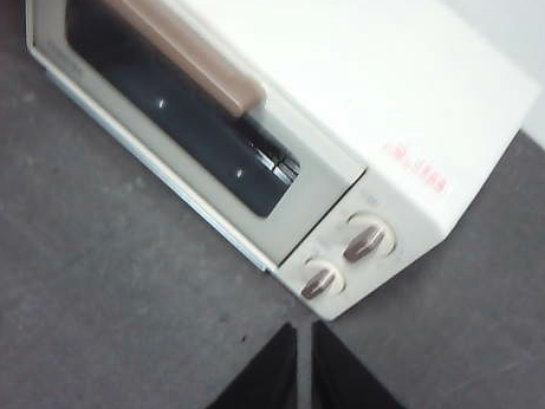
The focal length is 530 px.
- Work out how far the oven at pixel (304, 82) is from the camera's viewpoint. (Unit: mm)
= 334
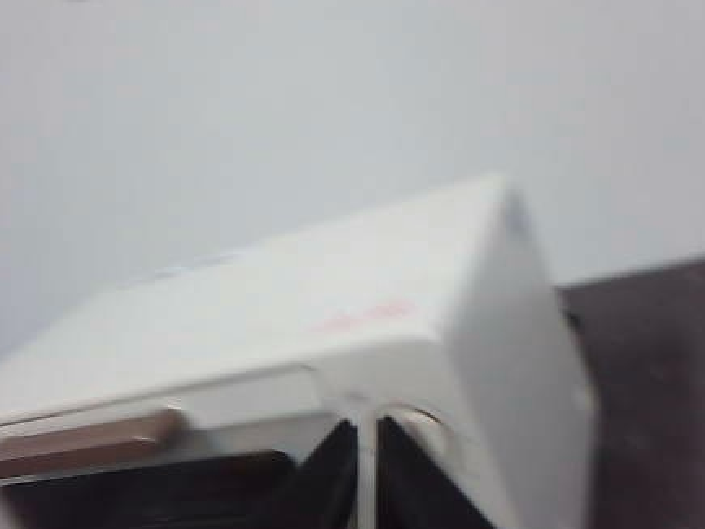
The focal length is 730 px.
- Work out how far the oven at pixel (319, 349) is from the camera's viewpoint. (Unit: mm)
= 317
